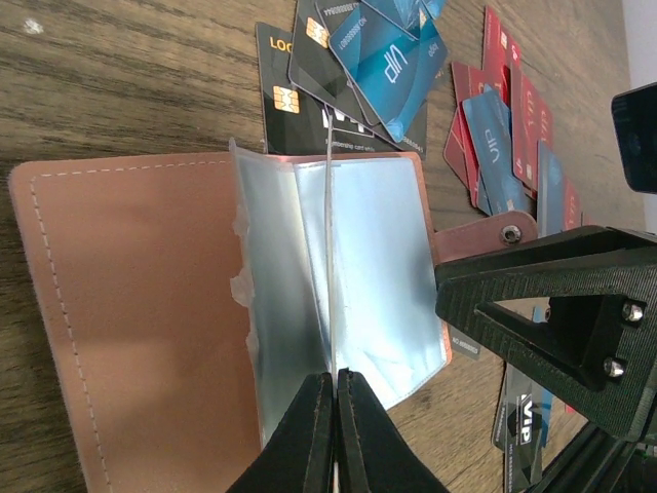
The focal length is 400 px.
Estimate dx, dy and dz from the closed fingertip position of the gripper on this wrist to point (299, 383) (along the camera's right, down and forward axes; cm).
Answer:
(-1.1, 0.8, 3.3)

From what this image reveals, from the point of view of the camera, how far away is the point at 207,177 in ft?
0.387

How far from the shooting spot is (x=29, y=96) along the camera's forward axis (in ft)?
0.307

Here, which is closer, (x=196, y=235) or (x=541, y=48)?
(x=196, y=235)

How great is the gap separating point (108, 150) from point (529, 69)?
1.065 feet

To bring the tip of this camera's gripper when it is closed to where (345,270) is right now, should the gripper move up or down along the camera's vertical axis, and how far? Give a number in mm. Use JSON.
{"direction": "up", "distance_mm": 27}

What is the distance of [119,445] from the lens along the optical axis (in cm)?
9.8

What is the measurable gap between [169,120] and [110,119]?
0.63 inches

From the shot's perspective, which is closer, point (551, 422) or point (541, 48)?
point (551, 422)

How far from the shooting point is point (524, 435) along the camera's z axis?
0.253 m

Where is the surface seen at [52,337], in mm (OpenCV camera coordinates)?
(-63, 20, 90)

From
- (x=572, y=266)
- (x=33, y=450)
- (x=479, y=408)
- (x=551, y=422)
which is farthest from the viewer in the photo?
(x=551, y=422)

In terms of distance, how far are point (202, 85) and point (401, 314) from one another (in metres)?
0.112

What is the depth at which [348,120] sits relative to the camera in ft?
0.548

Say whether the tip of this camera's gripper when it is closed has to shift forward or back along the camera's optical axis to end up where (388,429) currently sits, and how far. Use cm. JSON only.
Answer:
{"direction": "back", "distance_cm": 3.1}

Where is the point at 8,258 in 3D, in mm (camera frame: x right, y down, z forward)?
(-72, 2, 88)

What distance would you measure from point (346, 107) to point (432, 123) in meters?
0.068

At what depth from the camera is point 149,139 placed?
112mm

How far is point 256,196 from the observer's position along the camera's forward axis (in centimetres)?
12.2

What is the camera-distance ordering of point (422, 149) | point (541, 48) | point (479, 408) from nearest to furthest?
point (422, 149)
point (479, 408)
point (541, 48)

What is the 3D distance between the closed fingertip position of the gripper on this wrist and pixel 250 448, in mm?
43

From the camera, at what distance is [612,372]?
0.136 m

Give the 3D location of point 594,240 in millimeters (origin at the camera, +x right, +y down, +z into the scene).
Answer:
(111, -4, 168)

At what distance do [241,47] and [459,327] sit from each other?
5.12 inches

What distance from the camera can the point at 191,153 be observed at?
11.6 centimetres

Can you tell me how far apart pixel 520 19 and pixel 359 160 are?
0.834ft

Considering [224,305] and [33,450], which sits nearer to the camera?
[33,450]
